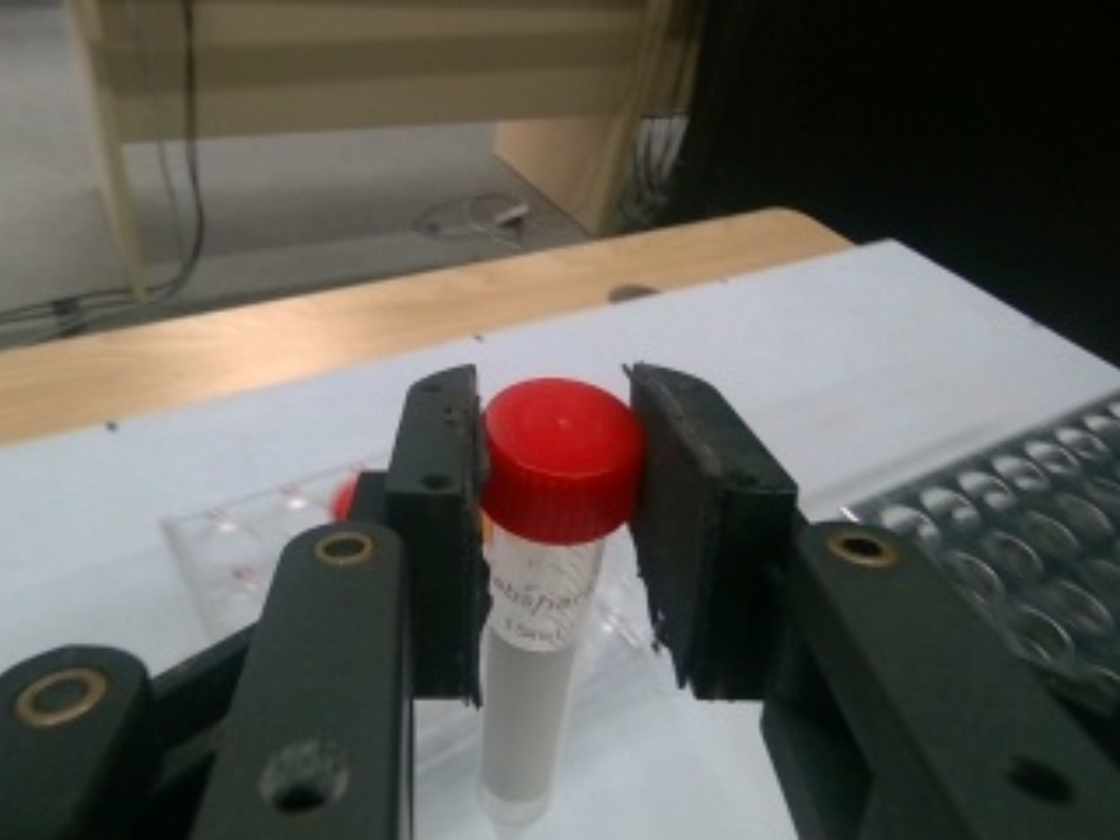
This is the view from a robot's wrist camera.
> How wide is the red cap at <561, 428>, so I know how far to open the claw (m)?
0.019 meters
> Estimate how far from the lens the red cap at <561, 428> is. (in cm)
10.5 centimeters
